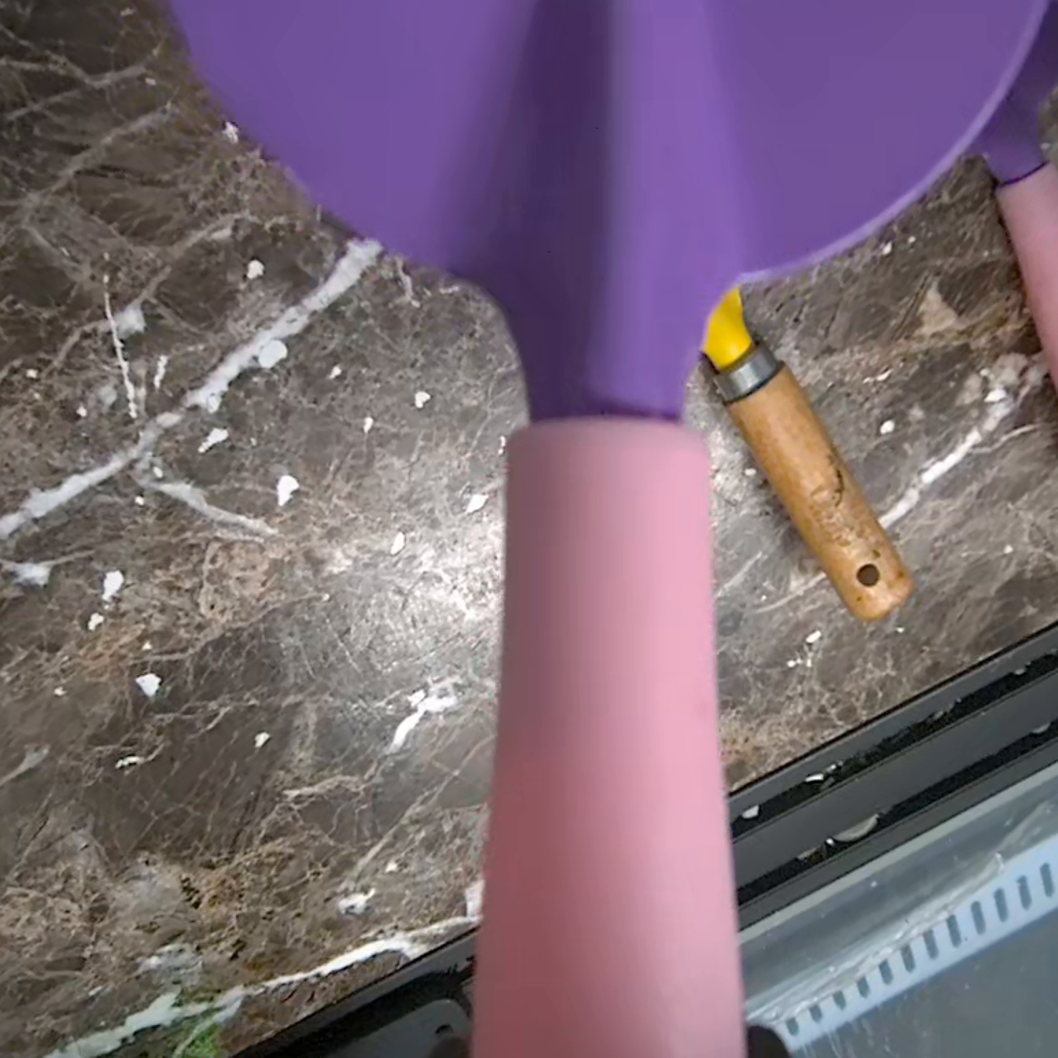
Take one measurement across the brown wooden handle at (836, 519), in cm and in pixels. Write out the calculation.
Physical size ~ 7.7 cm
Endpoints: (756, 389), (893, 610)
Size in the image = sqrt((893 - 756)**2 + (610 - 389)**2) = 260 px
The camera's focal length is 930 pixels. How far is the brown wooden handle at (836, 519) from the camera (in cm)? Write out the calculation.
Depth = focal length * physical size / size in the image = 930 * 7.7 / 260 = 27.5 cm
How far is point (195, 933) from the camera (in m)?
0.304
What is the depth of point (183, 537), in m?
0.261
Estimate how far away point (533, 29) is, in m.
0.075
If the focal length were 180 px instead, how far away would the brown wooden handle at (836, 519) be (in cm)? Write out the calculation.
Depth = focal length * physical size / size in the image = 180 * 7.7 / 260 = 5.3 cm
